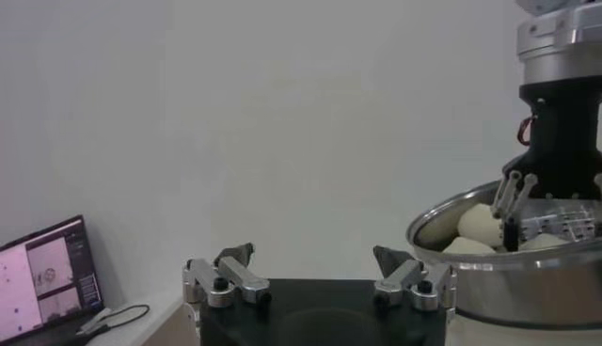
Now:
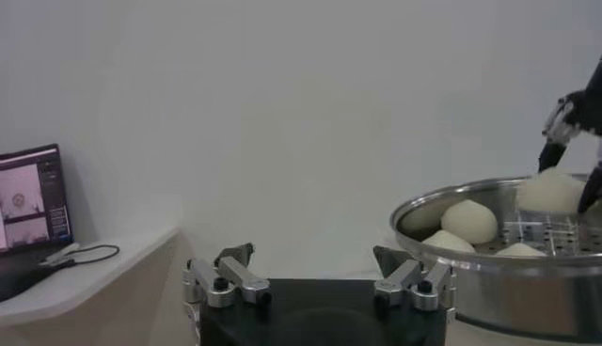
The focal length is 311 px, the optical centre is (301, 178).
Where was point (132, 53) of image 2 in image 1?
[141, 120]
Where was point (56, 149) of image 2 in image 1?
[81, 220]
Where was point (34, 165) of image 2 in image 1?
[61, 239]
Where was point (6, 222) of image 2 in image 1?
[39, 298]
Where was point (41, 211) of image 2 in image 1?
[72, 281]
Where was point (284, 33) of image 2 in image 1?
[277, 78]
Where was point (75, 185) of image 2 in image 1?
[101, 252]
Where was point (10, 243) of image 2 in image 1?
[45, 319]
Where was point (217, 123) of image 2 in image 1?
[227, 171]
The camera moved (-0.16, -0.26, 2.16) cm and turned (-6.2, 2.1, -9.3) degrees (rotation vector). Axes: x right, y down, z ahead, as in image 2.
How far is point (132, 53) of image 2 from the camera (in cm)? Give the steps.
Same point in image 1: (141, 120)
Lens distortion: small
Corrected for the turn = (141, 120) rotated by (6.2, -2.1, 9.3) degrees = (136, 55)
Disparity in x = 136 - 132 = 4 px, too small to triangulate
Depth ~ 73.1 cm
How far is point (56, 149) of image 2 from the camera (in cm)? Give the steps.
Same point in image 1: (81, 220)
Lens distortion: small
Corrected for the turn = (81, 220) rotated by (6.2, -2.1, 9.3) degrees = (63, 149)
Disparity in x = 63 - 56 = 7 px, too small to triangulate
Depth ~ 75.5 cm
